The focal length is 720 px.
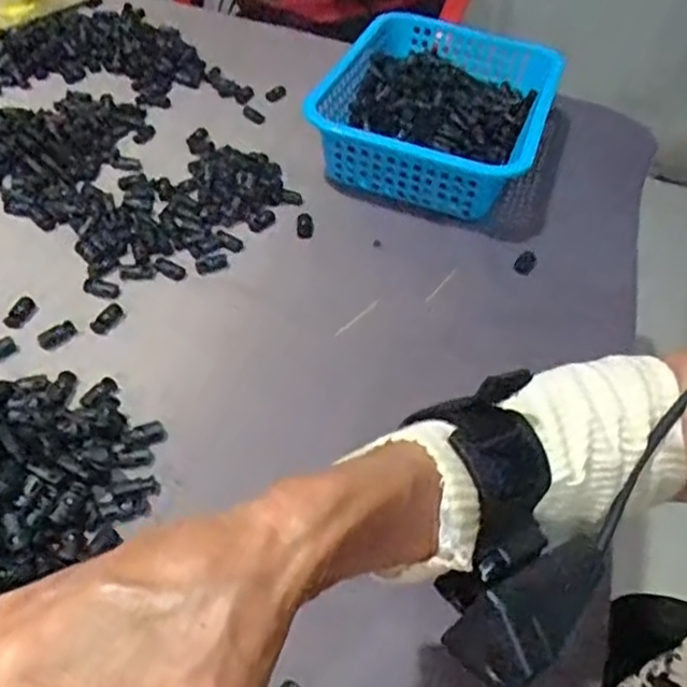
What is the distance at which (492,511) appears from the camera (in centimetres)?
25.5

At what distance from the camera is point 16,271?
58.8cm

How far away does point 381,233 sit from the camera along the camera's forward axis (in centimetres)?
68.9

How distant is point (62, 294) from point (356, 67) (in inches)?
16.63

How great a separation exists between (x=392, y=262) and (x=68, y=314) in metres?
0.288

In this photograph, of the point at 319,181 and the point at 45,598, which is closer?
the point at 45,598

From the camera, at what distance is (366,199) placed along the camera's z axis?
721 mm

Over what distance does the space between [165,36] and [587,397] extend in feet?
2.588

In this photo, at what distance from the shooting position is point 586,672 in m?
0.408

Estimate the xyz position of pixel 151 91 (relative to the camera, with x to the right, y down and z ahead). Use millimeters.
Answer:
(-217, -284, 810)

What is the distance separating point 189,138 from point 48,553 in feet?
1.555

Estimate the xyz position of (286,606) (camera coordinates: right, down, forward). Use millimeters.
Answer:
(-15, 69, 191)

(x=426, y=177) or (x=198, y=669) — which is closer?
(x=198, y=669)

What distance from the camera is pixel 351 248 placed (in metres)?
0.673

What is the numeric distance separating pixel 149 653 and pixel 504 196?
56.8 centimetres

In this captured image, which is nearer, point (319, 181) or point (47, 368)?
point (47, 368)

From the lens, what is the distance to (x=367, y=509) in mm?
217

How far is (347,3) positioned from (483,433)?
3.227 feet

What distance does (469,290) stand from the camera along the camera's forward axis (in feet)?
2.162

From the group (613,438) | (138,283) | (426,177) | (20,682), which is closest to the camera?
(20,682)

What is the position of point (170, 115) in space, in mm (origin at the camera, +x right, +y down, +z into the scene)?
(-187, -247, 776)

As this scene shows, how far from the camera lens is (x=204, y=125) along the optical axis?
0.767m

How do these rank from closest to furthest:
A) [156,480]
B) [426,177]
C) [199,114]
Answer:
[156,480], [426,177], [199,114]
